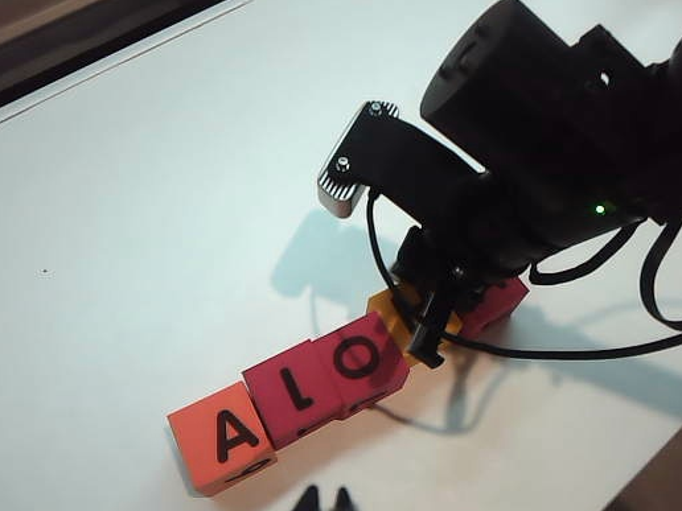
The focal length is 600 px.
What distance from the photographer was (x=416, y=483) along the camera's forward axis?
1.381 feet

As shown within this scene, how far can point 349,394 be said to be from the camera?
398mm

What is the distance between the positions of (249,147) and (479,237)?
288mm

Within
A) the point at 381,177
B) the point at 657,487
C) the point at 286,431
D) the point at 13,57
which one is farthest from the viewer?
the point at 657,487

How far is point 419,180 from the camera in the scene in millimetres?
330

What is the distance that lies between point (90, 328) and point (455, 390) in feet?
0.918

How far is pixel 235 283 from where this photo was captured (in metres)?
0.486

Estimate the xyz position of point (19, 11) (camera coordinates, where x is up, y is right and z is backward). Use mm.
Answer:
(230, -302, -595)

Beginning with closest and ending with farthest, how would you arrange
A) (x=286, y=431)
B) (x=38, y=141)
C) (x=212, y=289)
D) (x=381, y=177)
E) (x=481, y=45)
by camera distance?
(x=481, y=45), (x=381, y=177), (x=286, y=431), (x=212, y=289), (x=38, y=141)

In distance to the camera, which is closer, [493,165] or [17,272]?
[493,165]

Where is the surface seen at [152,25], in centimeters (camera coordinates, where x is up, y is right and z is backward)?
(22.2, -18.0, -60.2)

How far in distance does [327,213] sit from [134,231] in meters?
0.157

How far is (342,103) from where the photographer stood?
0.568 m

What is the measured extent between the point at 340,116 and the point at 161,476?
337 millimetres

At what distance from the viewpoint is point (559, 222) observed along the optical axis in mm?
273

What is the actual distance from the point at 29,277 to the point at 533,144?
403mm

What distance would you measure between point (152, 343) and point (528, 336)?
29.1cm

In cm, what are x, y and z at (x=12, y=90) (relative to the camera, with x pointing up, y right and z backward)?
(14.7, -29.2, -56.4)

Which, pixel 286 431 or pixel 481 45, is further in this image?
pixel 286 431

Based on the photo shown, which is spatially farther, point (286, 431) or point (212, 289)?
point (212, 289)

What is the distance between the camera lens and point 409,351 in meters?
0.329

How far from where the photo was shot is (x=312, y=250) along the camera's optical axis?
0.500 metres

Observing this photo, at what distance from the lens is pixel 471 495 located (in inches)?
16.45
